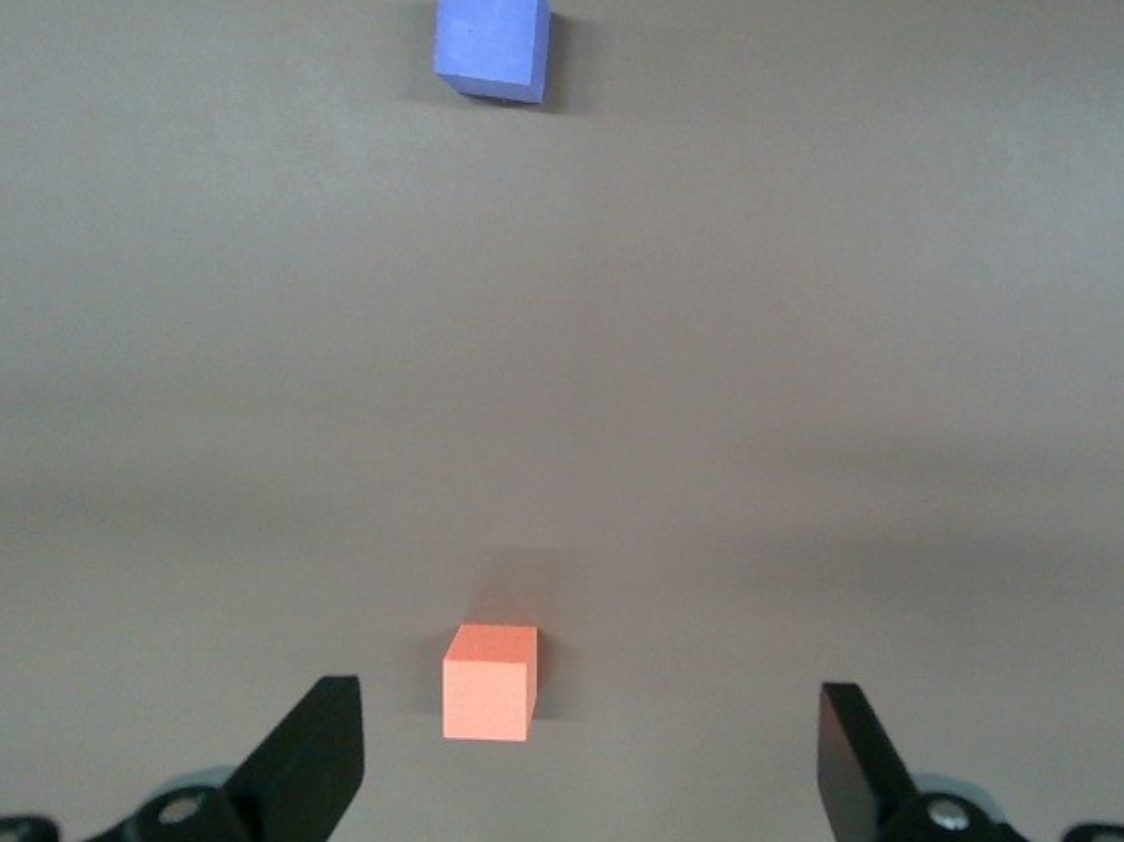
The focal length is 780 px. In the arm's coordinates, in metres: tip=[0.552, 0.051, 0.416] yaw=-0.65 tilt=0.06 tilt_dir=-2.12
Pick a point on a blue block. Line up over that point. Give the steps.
Blue block: pixel (493, 17)
Where the gripper would land: (624, 392)
Error right in the image ≈ -0.074 m
Error up in the image ≈ 0.240 m
Image right, in the arm's axes = (cos(yaw), sin(yaw)) = (cos(-0.65), sin(-0.65)) = (0.796, -0.605)
Image up, in the arm's axes = (-sin(yaw), cos(yaw)) = (0.605, 0.796)
Move = error right × image right + error up × image up = -0.074 × (0.796, -0.605) + 0.240 × (0.605, 0.796) = (0.086, 0.236) m
Target = tip + move = (0.552, 0.051) + (0.086, 0.236) = (0.638, 0.287) m
Length of the move = √(0.086² + 0.236²) = 0.251 m
Lined up before moving (within 0.02 m)? 0.251 ≥ 0.02, so no
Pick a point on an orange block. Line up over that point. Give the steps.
Orange block: pixel (489, 666)
Where the gripper would land: (624, 392)
Error right in the image ≈ -0.098 m
Error up in the image ≈ -0.190 m
Image right, in the arm's axes = (cos(yaw), sin(yaw)) = (cos(-0.65), sin(-0.65)) = (0.796, -0.605)
Image up, in the arm's axes = (-sin(yaw), cos(yaw)) = (0.605, 0.796)
Move = error right × image right + error up × image up = -0.098 × (0.796, -0.605) + (-0.190) × (0.605, 0.796) = (-0.193, -0.092) m
Target = tip + move = (0.552, 0.051) + (-0.193, -0.092) = (0.359, -0.041) m
Length of the move = √((-0.193)² + (-0.092)²) = 0.214 m
Lined up before moving (within 0.02 m)? 0.214 ≥ 0.02, so no
